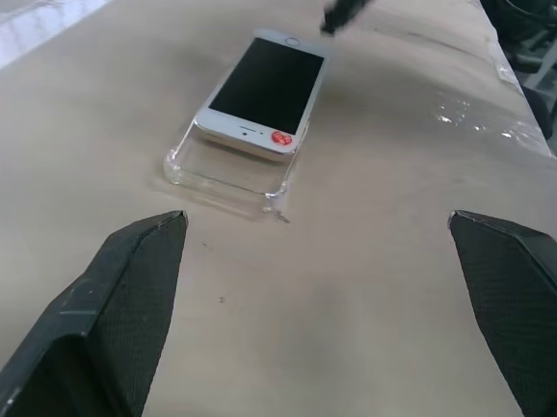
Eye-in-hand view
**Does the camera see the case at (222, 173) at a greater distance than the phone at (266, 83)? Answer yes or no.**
No

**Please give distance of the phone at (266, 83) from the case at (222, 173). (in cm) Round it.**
My estimate is 8 centimetres.

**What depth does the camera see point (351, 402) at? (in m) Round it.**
0.11 metres or so.

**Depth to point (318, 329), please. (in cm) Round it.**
Close to 13 centimetres.

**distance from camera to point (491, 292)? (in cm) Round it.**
Around 8 centimetres.

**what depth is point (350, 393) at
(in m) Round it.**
Roughly 0.11 metres from the viewpoint.

